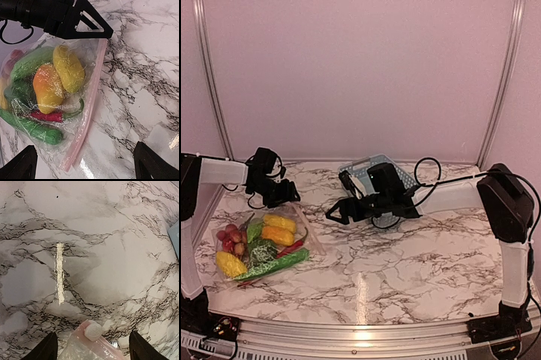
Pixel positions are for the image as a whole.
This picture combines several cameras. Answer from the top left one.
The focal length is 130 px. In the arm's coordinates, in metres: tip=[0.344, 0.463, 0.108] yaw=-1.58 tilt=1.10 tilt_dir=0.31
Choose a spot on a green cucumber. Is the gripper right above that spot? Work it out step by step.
Green cucumber: pixel (34, 127)
Going straight down, the gripper lands at: (120, 152)
Offset right in the image ≈ -0.148 m
Offset up in the image ≈ 0.048 m
Image right, in the arm's axes = (cos(yaw), sin(yaw)) = (cos(-1.58), sin(-1.58)) = (-0.009, -1.000)
Image up, in the arm's axes = (-sin(yaw), cos(yaw)) = (1.000, -0.009)
Move = offset right * image right + offset up * image up = -0.148 * (-0.009, -1.000) + 0.048 * (1.000, -0.009) = (0.049, 0.148) m
New position = tip + move = (0.344, 0.463) + (0.049, 0.148) = (0.393, 0.611) m
Length of the move = sqrt(0.049^2 + 0.148^2) = 0.156 m
Lined up (within 0.02 m)? 0.156 >= 0.02, so no
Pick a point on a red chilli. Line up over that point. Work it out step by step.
Red chilli: pixel (48, 116)
Going straight down, the gripper lands at: (120, 152)
Offset right in the image ≈ -0.122 m
Offset up in the image ≈ 0.068 m
Image right, in the arm's axes = (cos(yaw), sin(yaw)) = (cos(-1.58), sin(-1.58)) = (-0.009, -1.000)
Image up, in the arm's axes = (-sin(yaw), cos(yaw)) = (1.000, -0.009)
Move = offset right * image right + offset up * image up = -0.122 * (-0.009, -1.000) + 0.068 * (1.000, -0.009) = (0.069, 0.121) m
New position = tip + move = (0.344, 0.463) + (0.069, 0.121) = (0.413, 0.584) m
Length of the move = sqrt(0.069^2 + 0.121^2) = 0.139 m
Already lined up (within 0.02 m)? 0.139 >= 0.02, so no
